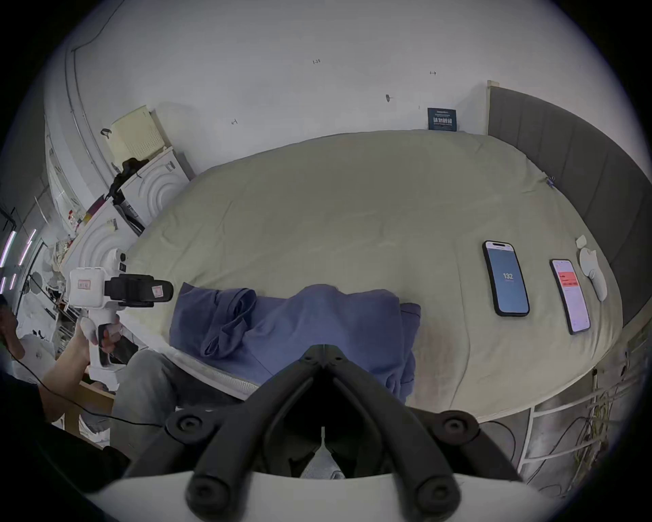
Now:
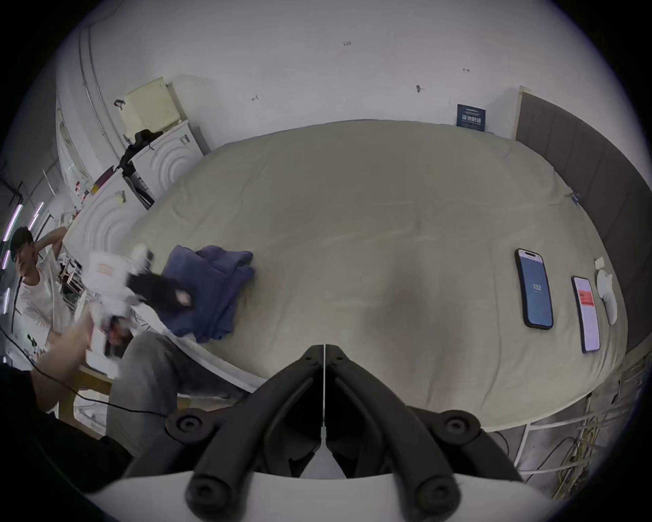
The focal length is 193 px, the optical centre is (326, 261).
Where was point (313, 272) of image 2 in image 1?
[287, 285]
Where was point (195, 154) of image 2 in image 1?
[181, 180]
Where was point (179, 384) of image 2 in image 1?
[177, 399]
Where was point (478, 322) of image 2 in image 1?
[446, 317]
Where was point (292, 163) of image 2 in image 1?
[270, 185]
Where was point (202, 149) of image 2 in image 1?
[188, 174]
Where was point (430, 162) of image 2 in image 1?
[398, 169]
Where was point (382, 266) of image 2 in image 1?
[349, 274]
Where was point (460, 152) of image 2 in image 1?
[429, 155]
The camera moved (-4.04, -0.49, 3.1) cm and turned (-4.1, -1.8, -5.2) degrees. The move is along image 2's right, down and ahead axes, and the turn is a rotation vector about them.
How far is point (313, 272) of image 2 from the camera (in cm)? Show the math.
In image 1: (287, 285)
Lens distortion: small
Corrected for the turn = (287, 285) rotated by (4.1, 1.8, 5.2) degrees = (292, 268)
Disparity in x = 292 - 313 = -21 px
Pixels from centre = 292 - 326 = -34 px
Depth = (focal length * move right - pixels from centre * move ahead) / disparity = (193 * (-4.04) - (-34) * 3.1) / (-21) = (-779.72 - (-105.4)) / (-21) = -674.32 / (-21) = 32.1 cm
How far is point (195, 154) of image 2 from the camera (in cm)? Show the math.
In image 1: (181, 180)
Lens distortion: too large to triangulate
Depth: about 114.0 cm
